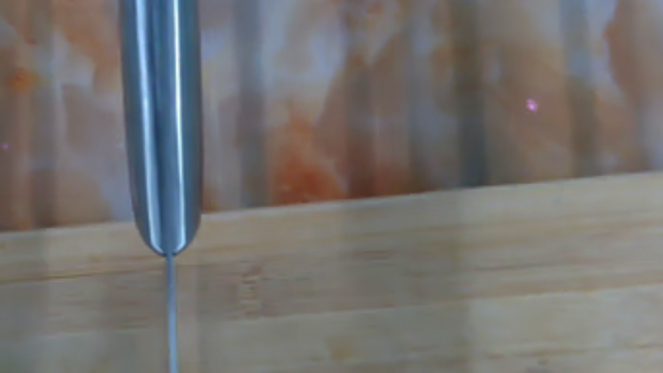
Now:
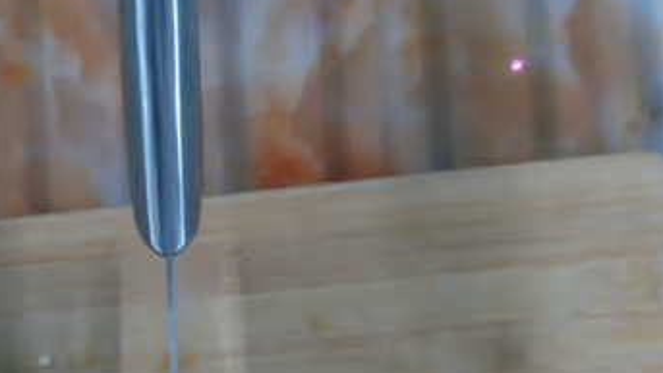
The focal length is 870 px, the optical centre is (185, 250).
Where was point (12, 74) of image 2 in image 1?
[19, 81]
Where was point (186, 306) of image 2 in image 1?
[199, 328]
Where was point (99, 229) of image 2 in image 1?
[106, 243]
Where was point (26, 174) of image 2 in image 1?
[31, 186]
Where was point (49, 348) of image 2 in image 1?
out of view
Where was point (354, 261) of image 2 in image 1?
[381, 282]
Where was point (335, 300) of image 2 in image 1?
[360, 324]
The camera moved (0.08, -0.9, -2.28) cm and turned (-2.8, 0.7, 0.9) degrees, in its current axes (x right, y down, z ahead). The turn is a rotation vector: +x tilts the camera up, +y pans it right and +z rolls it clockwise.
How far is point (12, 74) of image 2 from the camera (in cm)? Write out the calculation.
Match in image 1: (19, 81)
Lens distortion: small
With the camera's turn undone = (19, 81) rotated by (2.8, -0.7, -0.9) degrees = (3, 39)
Disparity in y = 39 − 74 = -35 px
Pixels from centre = 39 − 250 = -211 px
Depth = (focal length × move down − pixels from centre × move ahead) / disparity = (870 × (-0.9) − (-211) × (-2.28)) / (-35) = (-783 − 481.08) / (-35) = -1264.08 / (-35) = 36.1 cm
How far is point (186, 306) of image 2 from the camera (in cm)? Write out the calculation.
Match in image 1: (199, 328)
Lens distortion: small
With the camera's turn undone = (199, 328) rotated by (2.8, -0.7, -0.9) degrees = (189, 285)
Disparity in y = 285 − 306 = -21 px
Pixels from centre = 285 − 250 = 35 px
Depth = (focal length × move down − pixels from centre × move ahead) / disparity = (870 × (-0.9) − 35 × (-2.28)) / (-21) = (-783 − (-79.8)) / (-21) = -703.2 / (-21) = 33.5 cm
